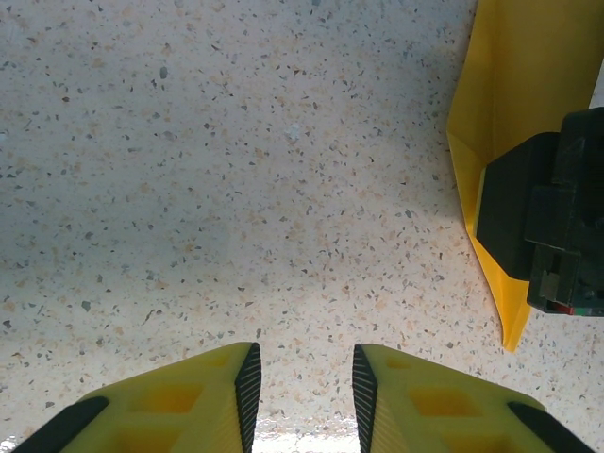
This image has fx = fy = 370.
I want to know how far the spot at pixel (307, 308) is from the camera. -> 17.6 centimeters.
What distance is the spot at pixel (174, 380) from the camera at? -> 7.0 centimeters.
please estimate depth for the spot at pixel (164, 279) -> 15.9 centimeters.
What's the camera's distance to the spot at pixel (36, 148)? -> 14.8 centimeters.
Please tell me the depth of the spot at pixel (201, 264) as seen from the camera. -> 16.3 centimeters.
